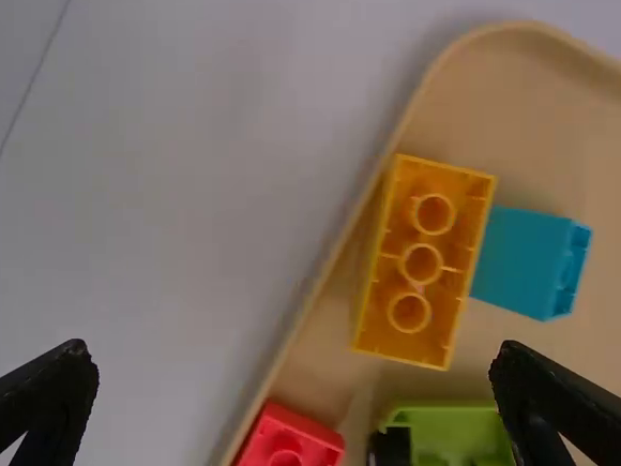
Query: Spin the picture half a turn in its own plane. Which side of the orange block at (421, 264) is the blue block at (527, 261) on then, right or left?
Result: left
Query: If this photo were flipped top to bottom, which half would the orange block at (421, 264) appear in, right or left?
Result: right
